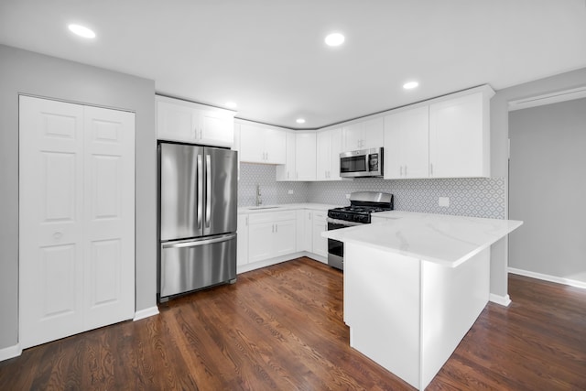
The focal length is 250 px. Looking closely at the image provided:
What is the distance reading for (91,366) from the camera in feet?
5.94

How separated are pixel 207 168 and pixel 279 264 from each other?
2.07 metres

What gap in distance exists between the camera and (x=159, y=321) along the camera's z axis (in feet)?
7.95

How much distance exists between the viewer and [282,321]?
2.40 meters

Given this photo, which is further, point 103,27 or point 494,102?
point 494,102

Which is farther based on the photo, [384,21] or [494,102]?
[494,102]

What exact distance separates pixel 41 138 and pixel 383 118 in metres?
3.78

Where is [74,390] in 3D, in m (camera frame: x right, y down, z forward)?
(-1.41, 1.26, 1.60)

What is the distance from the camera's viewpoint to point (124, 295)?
2.41 meters

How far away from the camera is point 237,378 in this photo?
1.69 metres

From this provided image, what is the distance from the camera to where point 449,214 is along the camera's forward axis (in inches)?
128

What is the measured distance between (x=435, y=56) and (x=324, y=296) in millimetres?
2669

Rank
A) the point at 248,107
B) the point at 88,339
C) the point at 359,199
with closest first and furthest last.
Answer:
the point at 88,339
the point at 248,107
the point at 359,199

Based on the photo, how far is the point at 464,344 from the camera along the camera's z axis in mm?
2035

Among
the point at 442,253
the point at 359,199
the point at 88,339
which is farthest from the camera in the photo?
the point at 359,199

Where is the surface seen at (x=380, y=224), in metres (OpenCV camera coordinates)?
(0.85, 0.29, 2.40)

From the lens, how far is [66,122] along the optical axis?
215cm

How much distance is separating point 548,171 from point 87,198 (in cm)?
545

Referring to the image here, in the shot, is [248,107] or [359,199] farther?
[359,199]

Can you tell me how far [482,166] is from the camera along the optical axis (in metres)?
2.66

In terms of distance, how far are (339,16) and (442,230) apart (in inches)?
71.6

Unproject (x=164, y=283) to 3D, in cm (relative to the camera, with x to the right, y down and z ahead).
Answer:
(-145, 99, 278)

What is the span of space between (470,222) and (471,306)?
0.80m
